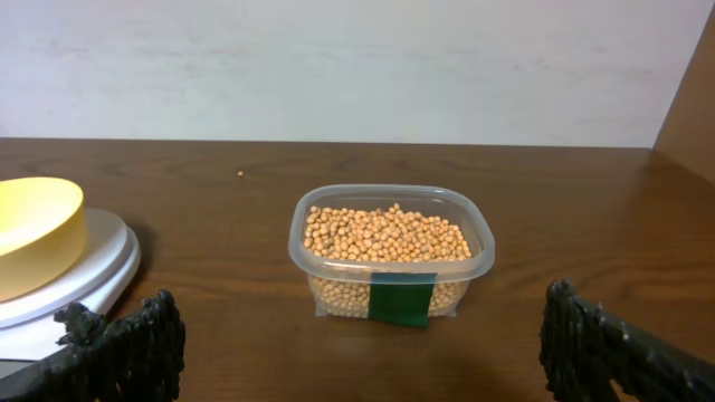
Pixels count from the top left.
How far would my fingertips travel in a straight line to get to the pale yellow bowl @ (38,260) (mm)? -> approx 270 mm
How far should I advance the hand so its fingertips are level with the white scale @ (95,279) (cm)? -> That'd be 15.6 cm.
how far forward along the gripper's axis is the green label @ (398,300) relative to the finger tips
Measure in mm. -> Estimated 144 mm.
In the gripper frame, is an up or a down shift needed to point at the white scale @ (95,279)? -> In the tool frame, the vertical direction toward the white scale @ (95,279) is down.
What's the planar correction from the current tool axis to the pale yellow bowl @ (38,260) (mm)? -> You'd move 221 mm to the left and 72 mm down.
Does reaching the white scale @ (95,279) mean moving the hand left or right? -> Left, judging by the image.
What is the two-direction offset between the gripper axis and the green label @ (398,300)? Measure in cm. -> The in-plane displacement from the gripper axis to the green label @ (398,300) amounts to 3.2 cm to the right and 11.1 cm down.
